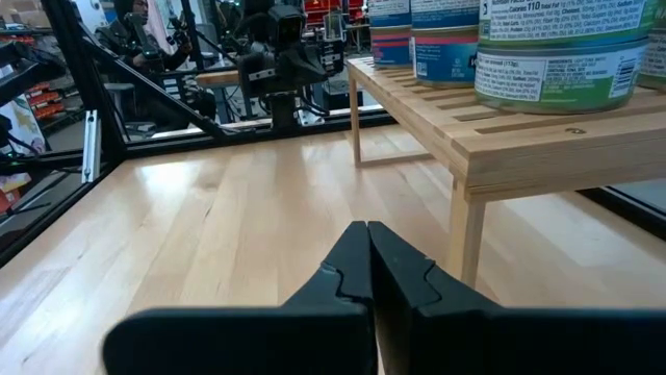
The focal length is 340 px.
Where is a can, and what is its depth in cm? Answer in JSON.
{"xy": [565, 81], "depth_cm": 18.4}
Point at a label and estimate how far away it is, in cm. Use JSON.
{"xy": [444, 61], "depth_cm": 27.8}
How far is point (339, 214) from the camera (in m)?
0.44
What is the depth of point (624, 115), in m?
0.18
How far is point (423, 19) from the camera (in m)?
0.28
